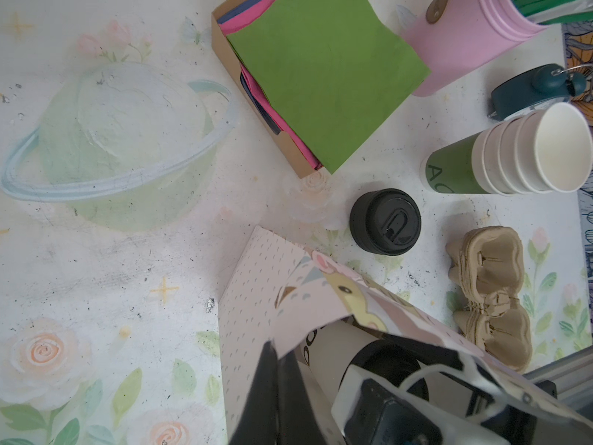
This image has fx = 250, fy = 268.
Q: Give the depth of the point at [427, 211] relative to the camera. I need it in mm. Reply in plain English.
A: The point at [427, 211] lies at roughly 432 mm from the camera.
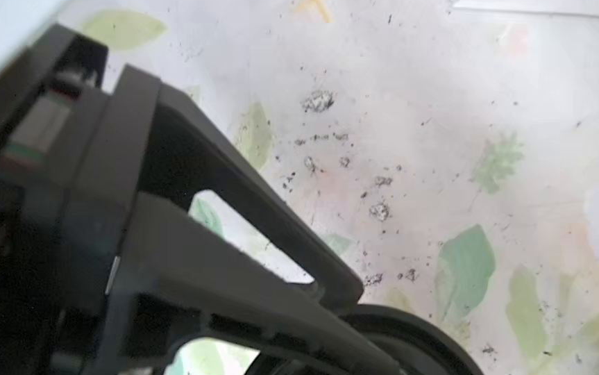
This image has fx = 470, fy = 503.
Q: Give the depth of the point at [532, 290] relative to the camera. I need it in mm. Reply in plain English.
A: The point at [532, 290] lies at roughly 232 mm from the camera.
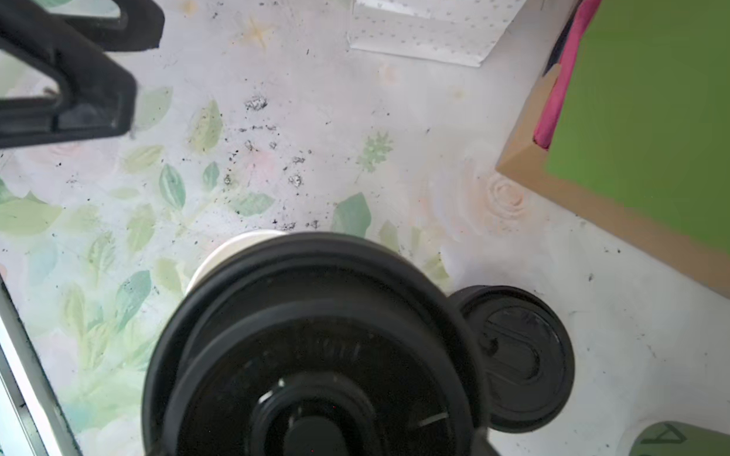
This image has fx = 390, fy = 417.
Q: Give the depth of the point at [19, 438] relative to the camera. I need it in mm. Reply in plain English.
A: The point at [19, 438] lies at roughly 273 mm from the camera.
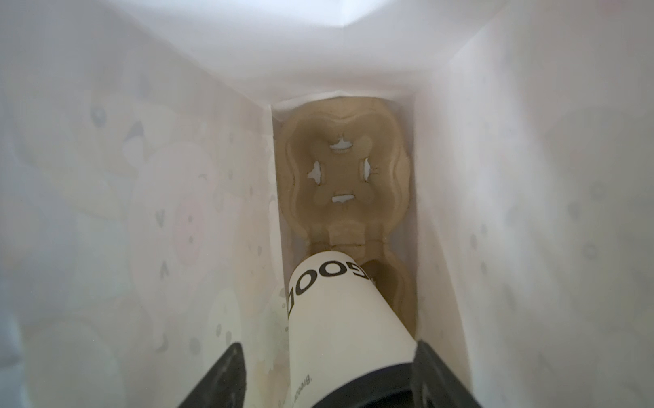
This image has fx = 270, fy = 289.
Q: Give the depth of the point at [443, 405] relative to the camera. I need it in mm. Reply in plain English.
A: The point at [443, 405] lies at roughly 68 mm from the camera.
